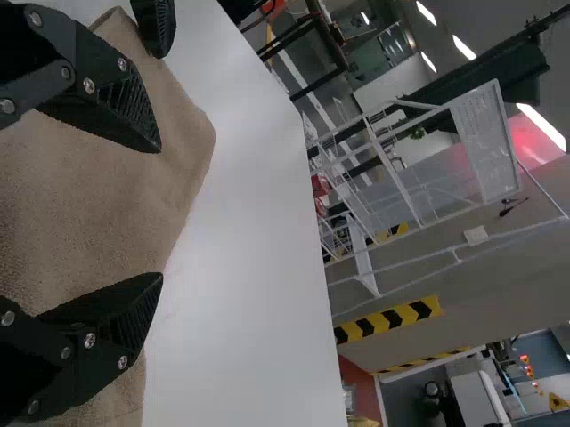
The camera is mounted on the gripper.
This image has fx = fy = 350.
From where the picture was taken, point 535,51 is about 1.92 m away.
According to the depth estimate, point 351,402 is 2.03 m from the camera.
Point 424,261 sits 2.30 m from the camera.
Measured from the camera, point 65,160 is 0.25 m away.
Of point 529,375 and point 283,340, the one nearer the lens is point 283,340.
